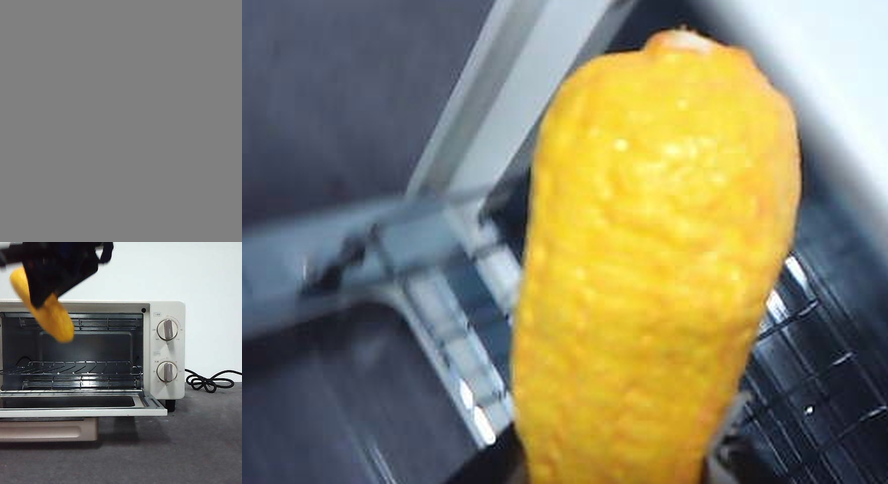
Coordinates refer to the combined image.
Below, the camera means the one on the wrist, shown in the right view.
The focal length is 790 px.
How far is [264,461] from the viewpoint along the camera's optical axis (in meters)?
0.274

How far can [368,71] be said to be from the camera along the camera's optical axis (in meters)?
0.384

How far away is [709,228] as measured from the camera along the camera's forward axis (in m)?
0.097

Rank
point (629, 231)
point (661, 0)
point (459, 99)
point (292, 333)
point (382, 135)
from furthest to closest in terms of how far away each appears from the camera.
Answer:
point (382, 135) → point (292, 333) → point (459, 99) → point (661, 0) → point (629, 231)

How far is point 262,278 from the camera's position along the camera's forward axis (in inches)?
10.58

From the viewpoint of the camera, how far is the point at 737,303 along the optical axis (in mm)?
101

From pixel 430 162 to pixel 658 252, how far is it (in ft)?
0.703

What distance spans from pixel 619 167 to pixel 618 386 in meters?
0.029

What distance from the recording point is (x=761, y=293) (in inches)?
4.08

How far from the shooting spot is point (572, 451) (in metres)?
0.109

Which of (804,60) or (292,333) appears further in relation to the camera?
(292,333)

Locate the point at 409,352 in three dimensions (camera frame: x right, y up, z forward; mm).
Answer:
(-61, -44, 318)

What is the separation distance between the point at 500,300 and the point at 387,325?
0.050m

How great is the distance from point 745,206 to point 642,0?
127 millimetres

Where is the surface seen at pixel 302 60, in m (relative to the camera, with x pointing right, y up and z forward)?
(-0.116, 0.080, 0.370)

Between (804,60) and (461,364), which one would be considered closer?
(804,60)

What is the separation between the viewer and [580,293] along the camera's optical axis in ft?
0.334
